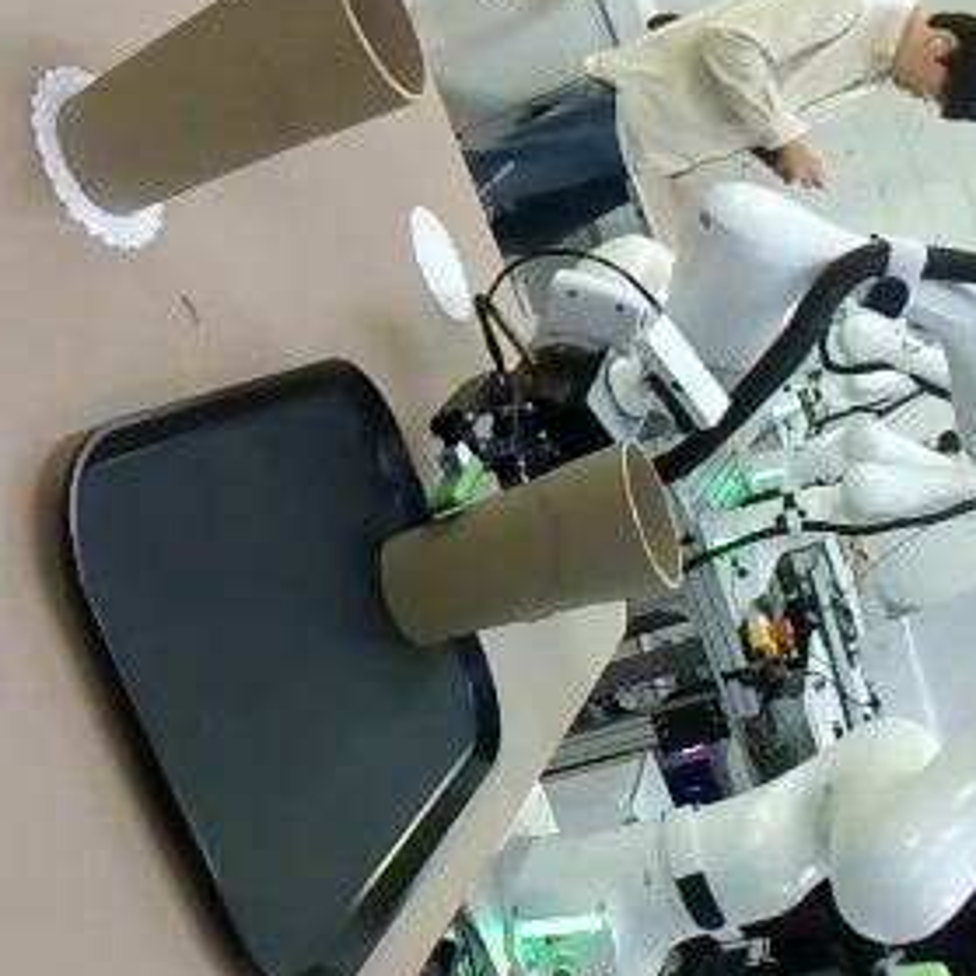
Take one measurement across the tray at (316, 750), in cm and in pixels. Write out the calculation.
Actual size ~ 26.3 cm
Edge pixels: (195, 400), (389, 921)
Size in the image = sqrt((389 - 195)**2 + (921 - 400)**2) = 556 px
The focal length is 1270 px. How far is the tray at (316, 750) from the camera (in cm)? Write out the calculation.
Depth = focal length * actual size / size in the image = 1270 * 26.3 / 556 = 60.1 cm
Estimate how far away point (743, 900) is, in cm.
101.9
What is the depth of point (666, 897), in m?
1.03
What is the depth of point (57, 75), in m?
0.54
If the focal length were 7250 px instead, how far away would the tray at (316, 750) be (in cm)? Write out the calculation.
Depth = focal length * actual size / size in the image = 7250 * 26.3 / 556 = 342.9 cm
